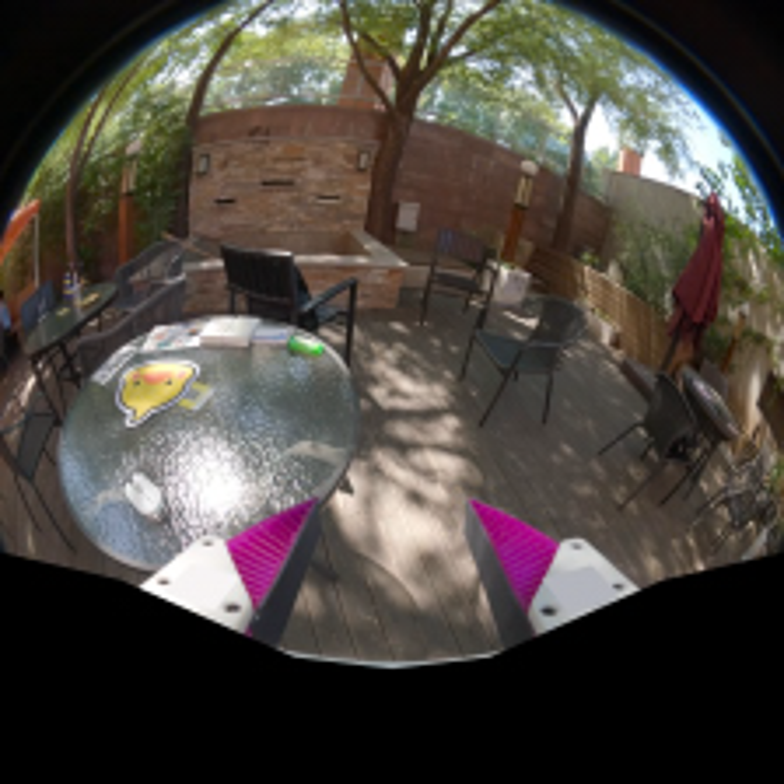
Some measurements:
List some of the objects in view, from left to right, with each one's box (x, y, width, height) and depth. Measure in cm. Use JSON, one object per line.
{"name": "yellow cartoon sticker", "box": [116, 360, 84, 67], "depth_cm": 54.7}
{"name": "magazine", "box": [140, 326, 60, 28], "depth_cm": 71.7}
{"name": "black patio chair", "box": [220, 245, 137, 123], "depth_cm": 119.6}
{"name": "green object", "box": [287, 336, 39, 21], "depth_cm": 76.9}
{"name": "black patio chair", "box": [420, 228, 77, 98], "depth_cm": 270.8}
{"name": "black patio chair", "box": [458, 298, 130, 129], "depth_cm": 170.7}

